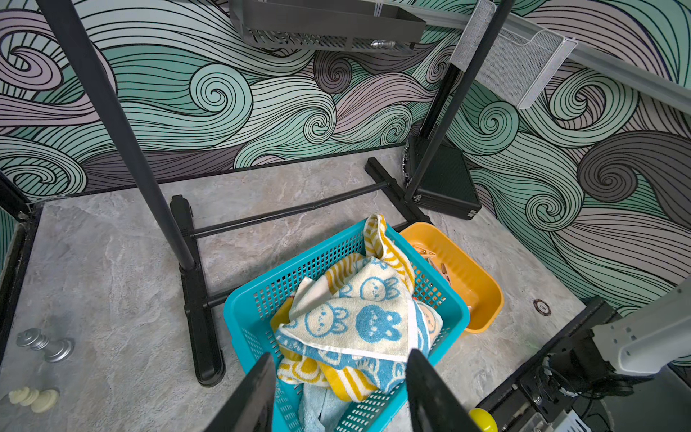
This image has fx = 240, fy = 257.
### How far ahead, along the approach direction, is the teal basket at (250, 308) from the gripper fingers (m)? Leave out the unit.
0.238

### In which direction and by how much should the end effector translate sideways to align with the teal basket (m)?
0.151 to the left

